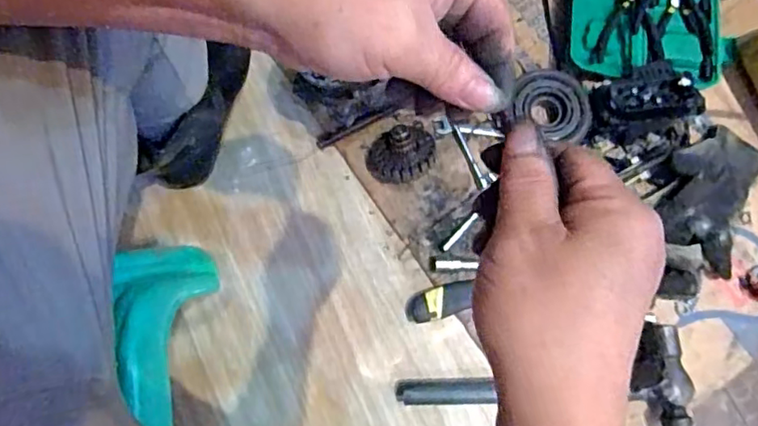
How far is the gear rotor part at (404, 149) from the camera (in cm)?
74.2
